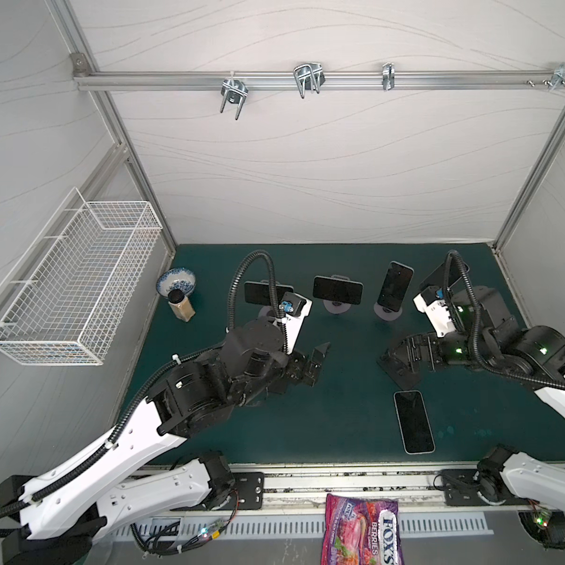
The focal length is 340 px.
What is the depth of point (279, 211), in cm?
115.4
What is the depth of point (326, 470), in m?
0.789
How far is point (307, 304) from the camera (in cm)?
54.9
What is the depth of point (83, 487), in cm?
39.4
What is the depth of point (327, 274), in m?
1.016
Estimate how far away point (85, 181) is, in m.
0.823
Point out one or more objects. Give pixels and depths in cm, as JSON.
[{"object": "white-edged phone", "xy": [417, 435], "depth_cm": 82.4}, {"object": "aluminium base rail", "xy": [237, 488], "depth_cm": 75.1}, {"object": "blue white bowl", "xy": [175, 277], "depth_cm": 110.3}, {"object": "upright phone on round stand", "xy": [397, 280], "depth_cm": 96.1}, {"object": "Fox's candy bag", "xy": [357, 531], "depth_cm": 68.4}, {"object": "round stand of upright phone", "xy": [382, 312], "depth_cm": 106.2}]
